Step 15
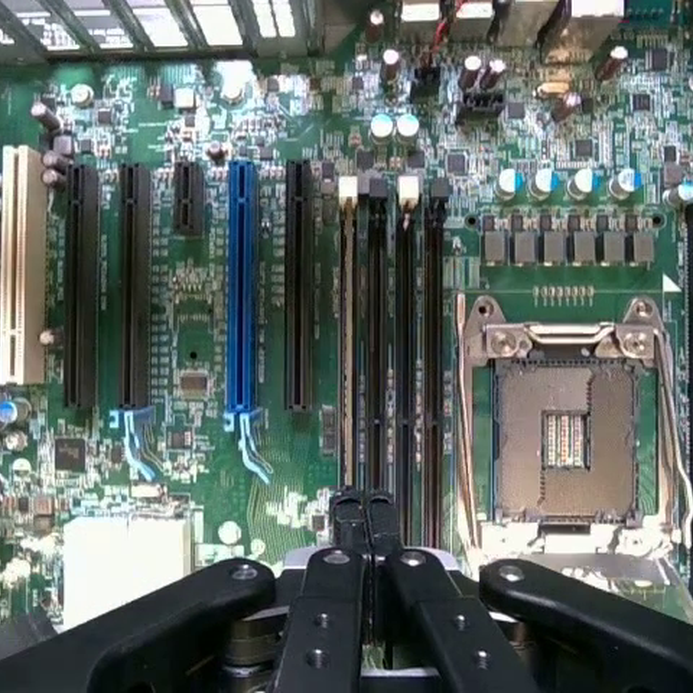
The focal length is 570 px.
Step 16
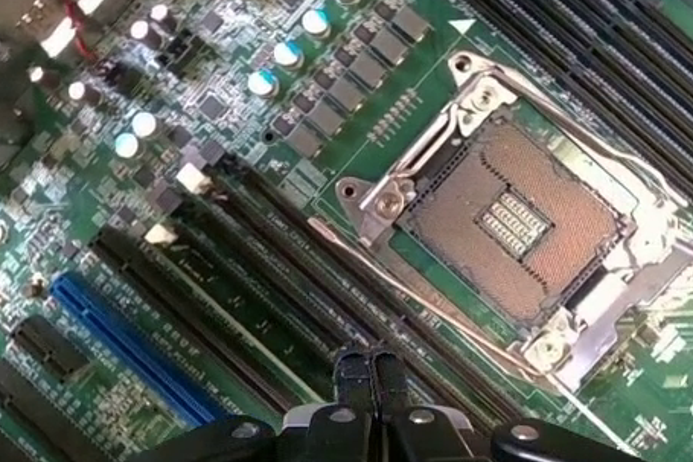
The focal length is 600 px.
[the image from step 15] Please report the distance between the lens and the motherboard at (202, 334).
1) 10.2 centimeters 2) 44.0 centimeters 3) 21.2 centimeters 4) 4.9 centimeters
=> 3) 21.2 centimeters
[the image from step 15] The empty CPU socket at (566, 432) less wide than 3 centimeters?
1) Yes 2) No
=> 2) No
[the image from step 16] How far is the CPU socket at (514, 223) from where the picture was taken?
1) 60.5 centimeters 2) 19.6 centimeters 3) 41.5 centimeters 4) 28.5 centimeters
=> 2) 19.6 centimeters
